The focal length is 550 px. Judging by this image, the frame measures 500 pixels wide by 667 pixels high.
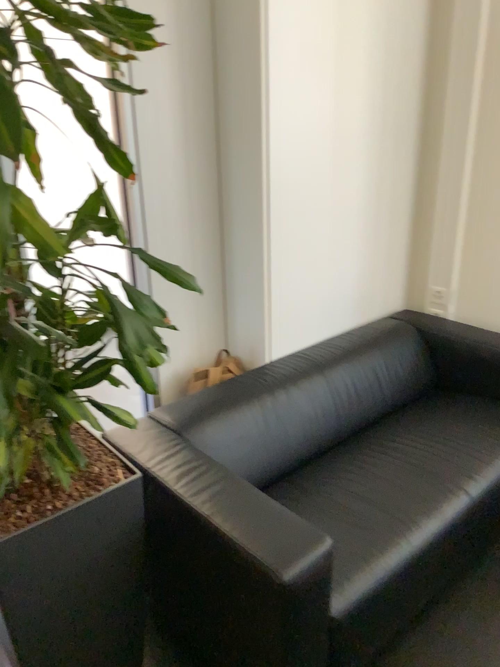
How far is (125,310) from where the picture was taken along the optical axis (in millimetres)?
1229

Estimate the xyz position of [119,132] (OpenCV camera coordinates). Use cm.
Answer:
(-45, -68, 193)

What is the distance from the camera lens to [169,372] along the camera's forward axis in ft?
7.73

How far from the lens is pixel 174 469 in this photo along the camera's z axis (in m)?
1.60

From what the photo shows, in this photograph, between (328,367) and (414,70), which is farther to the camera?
(414,70)

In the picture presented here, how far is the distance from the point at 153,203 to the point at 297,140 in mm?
618

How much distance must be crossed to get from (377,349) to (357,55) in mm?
1257

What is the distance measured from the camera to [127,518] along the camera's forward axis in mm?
1479

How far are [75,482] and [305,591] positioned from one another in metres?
0.62

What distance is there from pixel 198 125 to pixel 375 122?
2.84ft

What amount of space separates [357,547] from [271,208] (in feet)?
4.12

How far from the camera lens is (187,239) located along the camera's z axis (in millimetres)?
2238

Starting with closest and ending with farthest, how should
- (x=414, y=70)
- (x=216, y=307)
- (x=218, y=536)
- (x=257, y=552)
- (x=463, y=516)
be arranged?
1. (x=257, y=552)
2. (x=218, y=536)
3. (x=463, y=516)
4. (x=216, y=307)
5. (x=414, y=70)

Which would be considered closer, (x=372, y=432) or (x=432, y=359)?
(x=372, y=432)

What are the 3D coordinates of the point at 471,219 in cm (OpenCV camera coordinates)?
(102, -49, 253)

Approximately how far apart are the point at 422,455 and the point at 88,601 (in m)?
1.22

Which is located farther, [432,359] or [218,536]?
[432,359]

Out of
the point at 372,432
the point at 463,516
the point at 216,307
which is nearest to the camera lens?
the point at 463,516

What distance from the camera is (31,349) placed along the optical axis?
1180 mm

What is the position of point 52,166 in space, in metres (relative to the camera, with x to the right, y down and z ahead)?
(-1.35, -1.09, 3.78)

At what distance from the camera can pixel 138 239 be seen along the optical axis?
2037 millimetres

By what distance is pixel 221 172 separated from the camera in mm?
2213

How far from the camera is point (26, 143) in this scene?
84 cm
